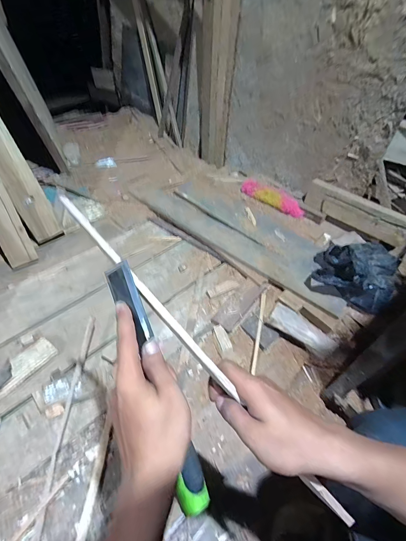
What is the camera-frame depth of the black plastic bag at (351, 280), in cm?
95.7
